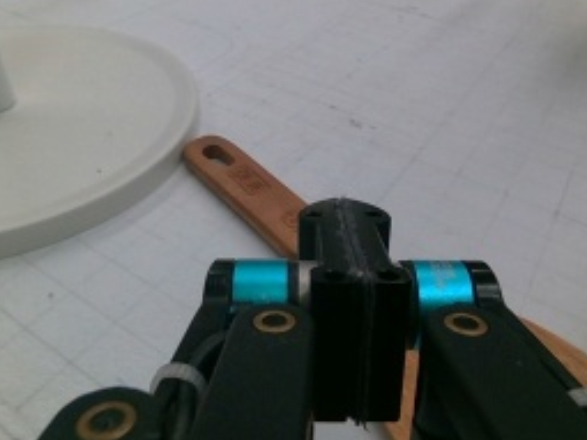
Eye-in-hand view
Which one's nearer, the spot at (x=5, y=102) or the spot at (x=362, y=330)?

spot at (x=362, y=330)

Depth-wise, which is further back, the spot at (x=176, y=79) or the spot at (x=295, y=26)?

spot at (x=295, y=26)

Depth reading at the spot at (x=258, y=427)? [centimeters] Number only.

4.9

